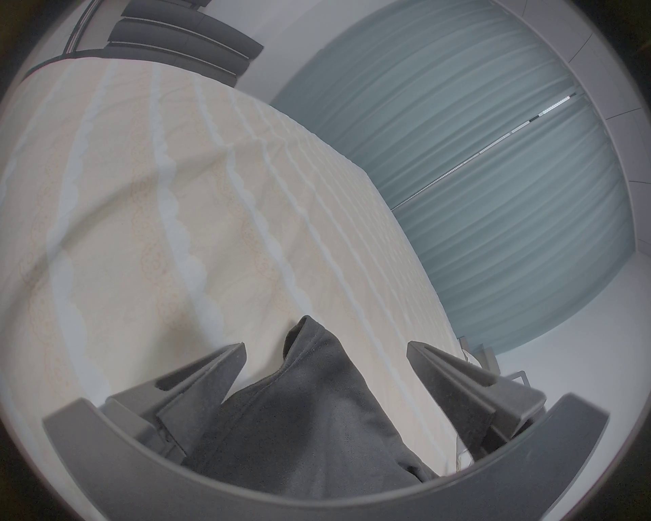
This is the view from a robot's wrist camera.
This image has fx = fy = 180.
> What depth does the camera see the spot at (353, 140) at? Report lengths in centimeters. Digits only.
123.3
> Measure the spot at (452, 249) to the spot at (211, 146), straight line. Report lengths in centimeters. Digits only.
146.3
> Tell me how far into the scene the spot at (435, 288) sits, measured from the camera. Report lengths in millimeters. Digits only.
1269
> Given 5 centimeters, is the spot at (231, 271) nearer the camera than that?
No.
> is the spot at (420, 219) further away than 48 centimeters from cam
Yes.
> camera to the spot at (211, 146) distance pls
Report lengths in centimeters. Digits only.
14.5
